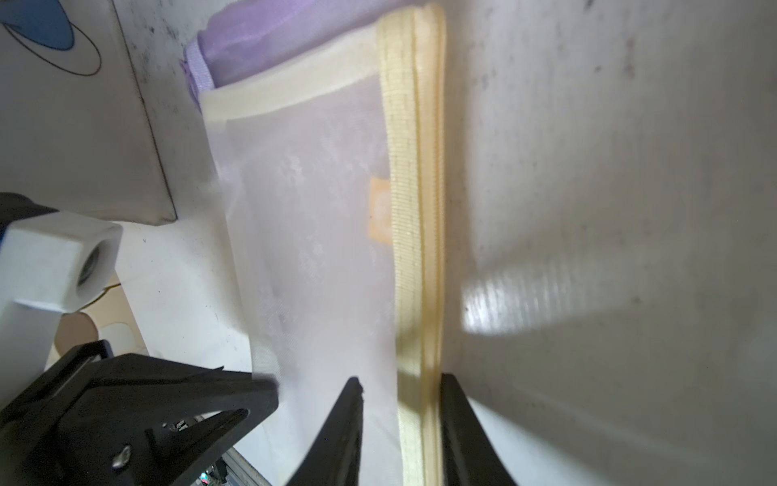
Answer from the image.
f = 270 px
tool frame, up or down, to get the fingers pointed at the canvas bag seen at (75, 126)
up

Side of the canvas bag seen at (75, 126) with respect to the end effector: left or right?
left

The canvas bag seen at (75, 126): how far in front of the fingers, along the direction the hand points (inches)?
5.4

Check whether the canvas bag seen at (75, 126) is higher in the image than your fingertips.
yes

